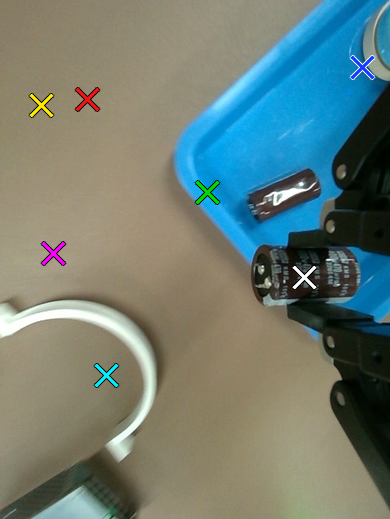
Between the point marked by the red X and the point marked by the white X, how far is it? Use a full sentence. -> The straight-line distance between the point marked by the white X and the point marked by the red X is 23.6 cm.
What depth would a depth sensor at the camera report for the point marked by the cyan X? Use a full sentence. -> The camera sees the point marked by the cyan X at a depth of 32.5 cm.
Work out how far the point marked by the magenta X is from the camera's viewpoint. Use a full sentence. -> The picture puts the point marked by the magenta X at a depth of 29.1 cm.
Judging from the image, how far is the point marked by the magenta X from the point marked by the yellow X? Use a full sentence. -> The 3D distance between the point marked by the magenta X and the point marked by the yellow X comes to 12.7 cm.
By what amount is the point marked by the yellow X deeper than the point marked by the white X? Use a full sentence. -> The extra depth of the point marked by the yellow X over the point marked by the white X is 11.5 cm.
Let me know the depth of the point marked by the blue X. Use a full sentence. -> From the lens, the point marked by the blue X is about 28.6 cm away.
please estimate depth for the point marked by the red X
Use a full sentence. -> The point marked by the red X appears at a camera distance of 26.6 cm.
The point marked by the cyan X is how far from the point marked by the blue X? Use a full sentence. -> The direct distance between the point marked by the blue X and the point marked by the cyan X works out to 38.7 cm.
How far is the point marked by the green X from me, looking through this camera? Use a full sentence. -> The point marked by the green X sits 26.3 cm from the camera.
